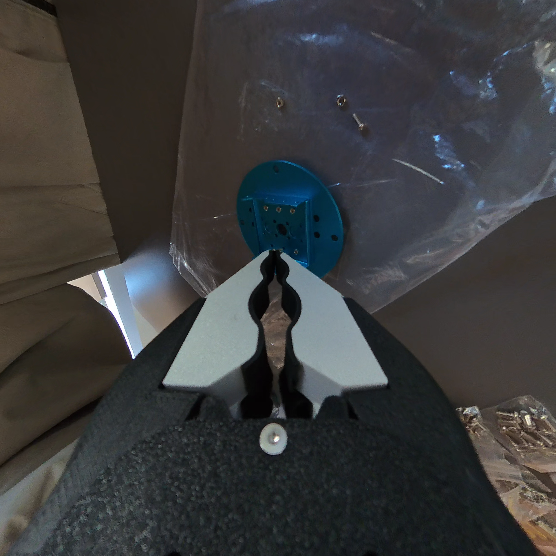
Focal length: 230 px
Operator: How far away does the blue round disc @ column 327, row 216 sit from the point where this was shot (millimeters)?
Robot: 127
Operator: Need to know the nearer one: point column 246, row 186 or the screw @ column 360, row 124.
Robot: screw @ column 360, row 124
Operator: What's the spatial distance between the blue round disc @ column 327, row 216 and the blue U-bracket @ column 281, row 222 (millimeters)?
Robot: 31
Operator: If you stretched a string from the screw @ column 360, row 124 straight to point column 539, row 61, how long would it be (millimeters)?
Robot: 53
